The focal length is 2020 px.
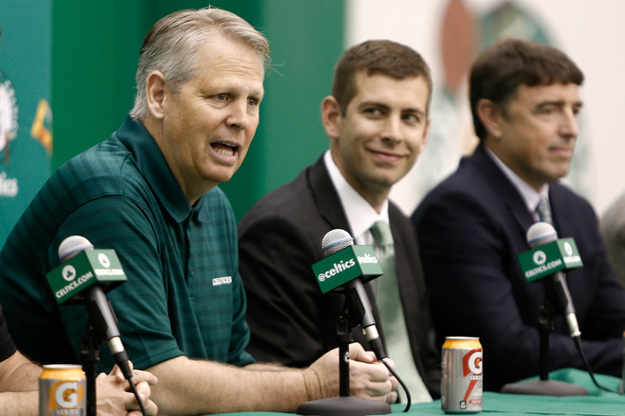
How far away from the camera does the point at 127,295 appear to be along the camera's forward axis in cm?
520

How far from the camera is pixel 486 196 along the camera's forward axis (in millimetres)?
8352

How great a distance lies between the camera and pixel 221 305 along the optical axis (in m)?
6.26

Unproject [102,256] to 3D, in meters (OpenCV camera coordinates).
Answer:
(-0.43, 0.10, 4.12)

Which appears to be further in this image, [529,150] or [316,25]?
[316,25]

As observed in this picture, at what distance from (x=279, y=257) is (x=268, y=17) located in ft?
11.7

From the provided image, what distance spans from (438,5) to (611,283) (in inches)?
192

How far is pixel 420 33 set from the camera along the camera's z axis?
1310 centimetres

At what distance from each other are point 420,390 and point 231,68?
1810 millimetres

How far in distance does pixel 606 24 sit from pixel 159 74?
1099cm

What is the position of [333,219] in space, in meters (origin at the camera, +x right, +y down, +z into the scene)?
(0.08, 0.04, 7.28)

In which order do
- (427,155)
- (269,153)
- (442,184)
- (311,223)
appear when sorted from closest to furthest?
(311,223) → (442,184) → (269,153) → (427,155)

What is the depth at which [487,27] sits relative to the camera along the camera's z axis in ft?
47.4

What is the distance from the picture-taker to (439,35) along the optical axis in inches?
531

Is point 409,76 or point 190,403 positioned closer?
point 190,403

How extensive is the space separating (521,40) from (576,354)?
1838 mm

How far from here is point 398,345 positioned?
7453mm

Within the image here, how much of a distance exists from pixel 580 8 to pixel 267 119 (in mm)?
6085

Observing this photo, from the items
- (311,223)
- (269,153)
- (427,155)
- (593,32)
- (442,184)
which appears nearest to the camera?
(311,223)

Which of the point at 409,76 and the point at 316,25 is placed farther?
the point at 316,25

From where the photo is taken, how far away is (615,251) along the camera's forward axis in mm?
10094

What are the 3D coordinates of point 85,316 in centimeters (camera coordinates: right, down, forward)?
(-58, 28, 517)

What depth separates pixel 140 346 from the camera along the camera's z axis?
5.12m
